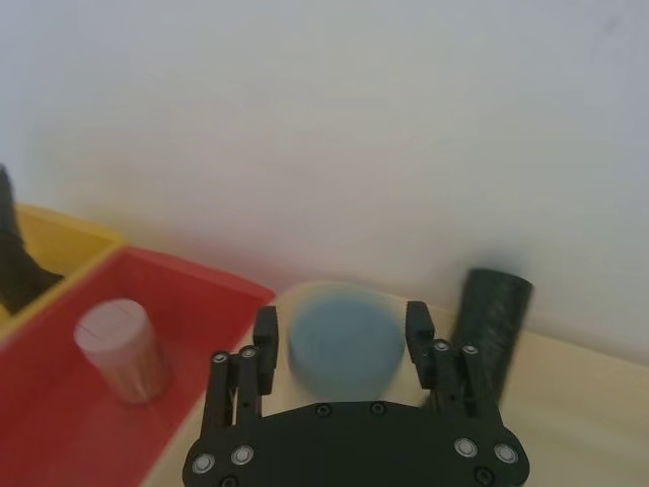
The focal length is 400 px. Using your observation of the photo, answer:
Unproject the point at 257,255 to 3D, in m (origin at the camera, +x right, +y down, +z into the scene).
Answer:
(-0.065, 0.011, 0.375)

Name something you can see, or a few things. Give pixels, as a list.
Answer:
- blue-lidded jar (340,350)

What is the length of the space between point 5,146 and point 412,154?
1.481ft

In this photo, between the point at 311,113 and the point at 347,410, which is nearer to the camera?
the point at 347,410

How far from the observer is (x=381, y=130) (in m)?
0.239

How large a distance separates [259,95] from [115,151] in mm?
185

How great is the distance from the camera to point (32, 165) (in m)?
0.437

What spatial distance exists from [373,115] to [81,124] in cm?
28.4

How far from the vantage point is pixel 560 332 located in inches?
11.22

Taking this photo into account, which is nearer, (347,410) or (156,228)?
(347,410)

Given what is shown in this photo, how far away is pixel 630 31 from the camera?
0.167 m

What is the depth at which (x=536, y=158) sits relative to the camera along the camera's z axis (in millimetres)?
212

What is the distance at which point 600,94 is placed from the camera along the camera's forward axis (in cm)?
18.5

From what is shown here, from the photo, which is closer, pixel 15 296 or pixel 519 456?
pixel 519 456

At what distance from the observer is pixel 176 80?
0.283 m

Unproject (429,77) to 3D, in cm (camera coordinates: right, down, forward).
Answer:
(5.4, -8.7, 20.8)

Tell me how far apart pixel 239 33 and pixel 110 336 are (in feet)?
0.739

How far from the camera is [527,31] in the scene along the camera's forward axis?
18.1cm
